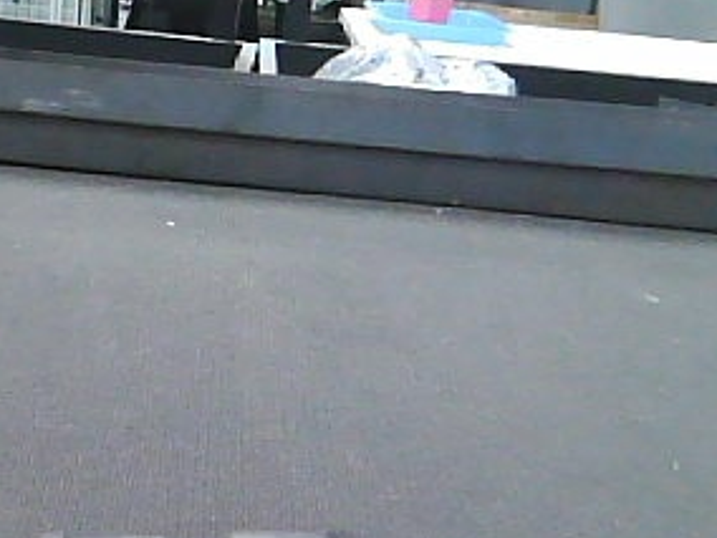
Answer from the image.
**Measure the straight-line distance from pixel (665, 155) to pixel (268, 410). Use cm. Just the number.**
53.5

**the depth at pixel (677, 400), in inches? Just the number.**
25.3

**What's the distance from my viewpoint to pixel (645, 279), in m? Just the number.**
0.846

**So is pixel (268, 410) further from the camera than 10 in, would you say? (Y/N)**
Y

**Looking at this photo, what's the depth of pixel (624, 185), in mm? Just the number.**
1017

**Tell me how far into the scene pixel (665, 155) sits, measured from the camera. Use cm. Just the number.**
100.7

